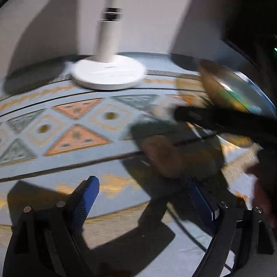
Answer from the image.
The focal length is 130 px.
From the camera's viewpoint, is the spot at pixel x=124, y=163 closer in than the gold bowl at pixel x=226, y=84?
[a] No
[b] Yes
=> b
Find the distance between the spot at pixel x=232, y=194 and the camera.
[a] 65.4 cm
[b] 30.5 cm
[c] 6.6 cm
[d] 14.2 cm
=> d
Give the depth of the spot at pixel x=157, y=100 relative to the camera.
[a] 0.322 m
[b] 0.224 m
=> b
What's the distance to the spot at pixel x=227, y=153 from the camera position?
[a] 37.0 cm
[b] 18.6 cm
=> b
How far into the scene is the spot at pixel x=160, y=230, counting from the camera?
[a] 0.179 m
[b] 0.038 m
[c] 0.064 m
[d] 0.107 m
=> d
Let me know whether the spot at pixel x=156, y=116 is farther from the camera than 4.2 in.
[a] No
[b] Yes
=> b
